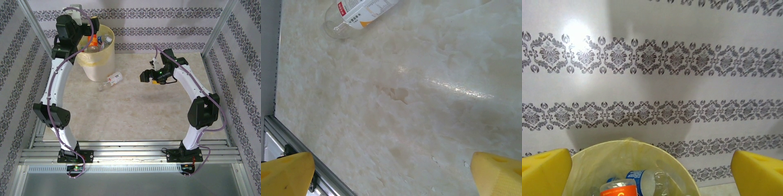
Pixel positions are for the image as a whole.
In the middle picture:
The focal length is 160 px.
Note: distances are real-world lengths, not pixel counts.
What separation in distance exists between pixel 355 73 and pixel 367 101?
2.79 inches

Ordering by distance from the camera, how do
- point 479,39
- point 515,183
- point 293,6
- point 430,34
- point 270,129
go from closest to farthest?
point 515,183 < point 479,39 < point 430,34 < point 293,6 < point 270,129

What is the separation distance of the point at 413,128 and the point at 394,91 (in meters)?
0.078

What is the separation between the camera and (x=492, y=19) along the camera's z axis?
0.211 metres

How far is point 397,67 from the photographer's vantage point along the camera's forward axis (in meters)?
0.298

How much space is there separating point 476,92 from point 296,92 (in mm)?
522

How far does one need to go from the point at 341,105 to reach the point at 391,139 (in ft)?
0.525

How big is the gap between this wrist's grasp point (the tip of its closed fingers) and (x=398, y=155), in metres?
0.233

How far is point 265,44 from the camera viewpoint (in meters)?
0.604

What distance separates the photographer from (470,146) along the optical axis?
23.9 centimetres

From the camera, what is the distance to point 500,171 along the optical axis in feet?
0.228

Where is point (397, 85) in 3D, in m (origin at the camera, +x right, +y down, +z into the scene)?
(0.011, -0.027, 0.302)

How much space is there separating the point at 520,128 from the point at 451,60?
0.421 ft

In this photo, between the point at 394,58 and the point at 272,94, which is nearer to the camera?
the point at 394,58

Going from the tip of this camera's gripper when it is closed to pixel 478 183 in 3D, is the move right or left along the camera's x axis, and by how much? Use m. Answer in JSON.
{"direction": "right", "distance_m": 0.047}

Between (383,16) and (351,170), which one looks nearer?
(383,16)

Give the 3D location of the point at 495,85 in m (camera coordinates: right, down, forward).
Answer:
(0.140, -0.020, 0.216)

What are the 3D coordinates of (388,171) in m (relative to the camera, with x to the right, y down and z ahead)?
(-0.006, 0.148, 0.330)

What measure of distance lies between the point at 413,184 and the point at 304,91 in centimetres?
40.4

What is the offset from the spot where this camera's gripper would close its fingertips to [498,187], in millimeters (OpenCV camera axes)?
(47, 4, -22)

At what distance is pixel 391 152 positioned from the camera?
1.060 ft

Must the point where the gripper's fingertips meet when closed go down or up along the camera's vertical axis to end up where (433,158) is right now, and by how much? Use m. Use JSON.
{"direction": "down", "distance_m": 0.064}

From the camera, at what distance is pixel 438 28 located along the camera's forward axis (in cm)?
25.1

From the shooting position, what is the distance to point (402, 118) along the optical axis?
30.1 centimetres

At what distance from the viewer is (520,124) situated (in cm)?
20.4

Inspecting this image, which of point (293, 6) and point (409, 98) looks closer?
point (409, 98)

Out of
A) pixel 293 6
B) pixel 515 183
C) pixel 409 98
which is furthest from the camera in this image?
pixel 293 6
